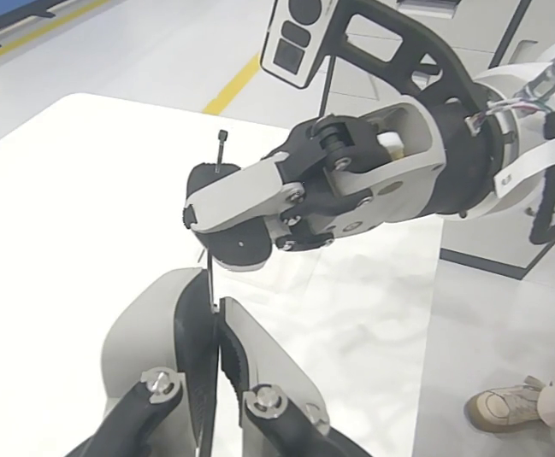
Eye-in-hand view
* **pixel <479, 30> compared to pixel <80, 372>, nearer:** Pixel <80, 372>
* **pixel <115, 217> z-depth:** 41 cm
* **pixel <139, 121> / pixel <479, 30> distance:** 74 cm
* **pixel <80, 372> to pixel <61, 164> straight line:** 30 cm
